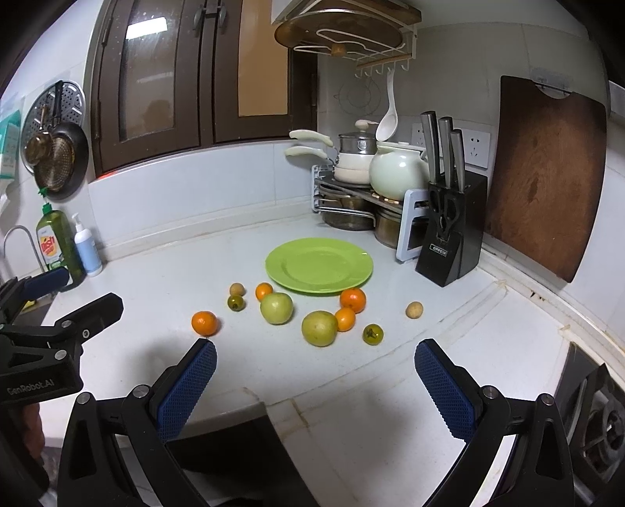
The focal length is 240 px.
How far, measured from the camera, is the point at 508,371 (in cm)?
25.2

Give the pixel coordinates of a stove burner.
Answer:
(601, 413)

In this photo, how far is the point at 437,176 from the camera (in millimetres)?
377

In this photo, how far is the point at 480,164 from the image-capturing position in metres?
0.44

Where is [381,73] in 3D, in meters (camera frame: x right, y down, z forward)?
(0.183, -0.542, 0.490)

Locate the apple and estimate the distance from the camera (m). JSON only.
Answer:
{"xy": [320, 328], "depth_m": 0.304}

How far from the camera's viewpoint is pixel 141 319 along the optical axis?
348mm

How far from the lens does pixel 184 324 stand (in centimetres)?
35.0

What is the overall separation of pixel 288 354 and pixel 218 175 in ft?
1.80

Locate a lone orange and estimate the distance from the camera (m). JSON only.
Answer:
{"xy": [204, 323], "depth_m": 0.317}

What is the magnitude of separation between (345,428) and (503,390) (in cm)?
23.2

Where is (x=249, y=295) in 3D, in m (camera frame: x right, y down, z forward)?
(-0.120, 0.049, 0.425)

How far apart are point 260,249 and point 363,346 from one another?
0.36 m

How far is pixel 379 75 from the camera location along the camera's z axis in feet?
1.69

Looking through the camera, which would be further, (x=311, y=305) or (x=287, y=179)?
(x=287, y=179)

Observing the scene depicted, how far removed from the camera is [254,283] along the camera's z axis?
0.45 metres

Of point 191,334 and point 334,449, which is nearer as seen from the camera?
point 334,449

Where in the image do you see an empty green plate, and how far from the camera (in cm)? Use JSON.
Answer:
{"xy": [318, 265], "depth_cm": 50.8}

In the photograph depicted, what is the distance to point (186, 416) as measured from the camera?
0.231 ft

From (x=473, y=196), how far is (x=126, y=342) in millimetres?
653
